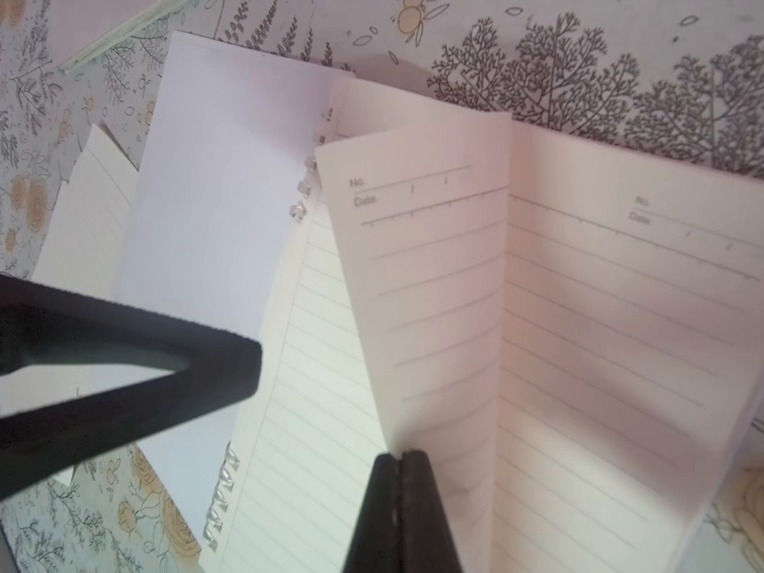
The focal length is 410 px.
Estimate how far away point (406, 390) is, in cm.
10.5
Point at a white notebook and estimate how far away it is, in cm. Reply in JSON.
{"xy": [568, 288], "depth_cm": 12.6}
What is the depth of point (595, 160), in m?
0.124
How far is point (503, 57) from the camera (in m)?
0.139
